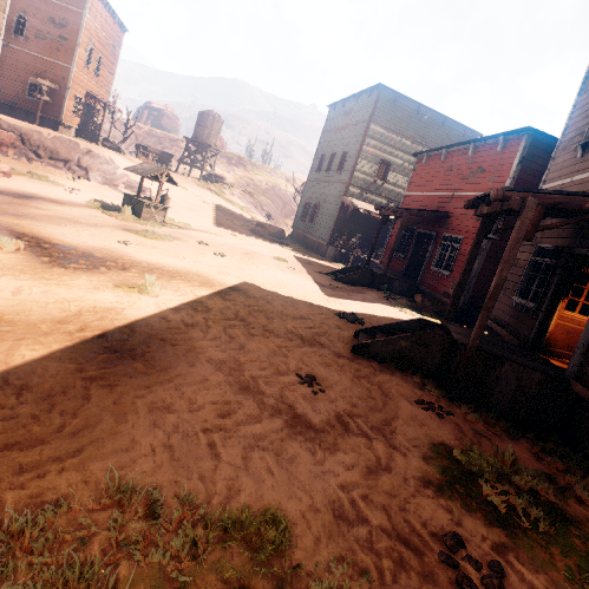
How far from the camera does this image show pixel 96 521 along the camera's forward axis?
8.78ft

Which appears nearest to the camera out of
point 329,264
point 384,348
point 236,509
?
point 236,509

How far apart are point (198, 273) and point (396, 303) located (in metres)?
6.73

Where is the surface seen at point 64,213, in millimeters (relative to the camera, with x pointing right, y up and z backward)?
(-7372, 2658, -11975)

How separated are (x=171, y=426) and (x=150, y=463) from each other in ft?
1.76

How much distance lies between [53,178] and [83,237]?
1368 centimetres

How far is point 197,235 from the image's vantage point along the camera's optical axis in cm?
1590

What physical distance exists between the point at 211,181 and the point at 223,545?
38740mm

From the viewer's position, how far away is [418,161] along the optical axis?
1919 centimetres

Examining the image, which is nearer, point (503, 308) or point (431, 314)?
point (503, 308)

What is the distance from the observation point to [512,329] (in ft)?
31.1

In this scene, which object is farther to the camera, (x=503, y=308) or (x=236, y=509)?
(x=503, y=308)

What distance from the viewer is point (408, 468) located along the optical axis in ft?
14.3

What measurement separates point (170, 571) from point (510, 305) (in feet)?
33.0

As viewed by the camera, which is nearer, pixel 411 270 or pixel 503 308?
pixel 503 308

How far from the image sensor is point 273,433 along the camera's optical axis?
4148 mm

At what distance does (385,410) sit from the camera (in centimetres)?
557

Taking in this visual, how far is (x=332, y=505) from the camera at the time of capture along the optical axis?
345cm

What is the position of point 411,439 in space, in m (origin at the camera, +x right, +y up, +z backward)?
(1.50, -1.83, -5.00)

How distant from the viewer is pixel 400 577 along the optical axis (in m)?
2.99

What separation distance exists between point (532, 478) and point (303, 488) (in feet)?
10.8

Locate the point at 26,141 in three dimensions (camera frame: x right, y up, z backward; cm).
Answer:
(-1666, 962, -2287)

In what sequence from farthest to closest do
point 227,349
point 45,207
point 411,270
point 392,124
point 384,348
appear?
point 392,124
point 411,270
point 45,207
point 384,348
point 227,349
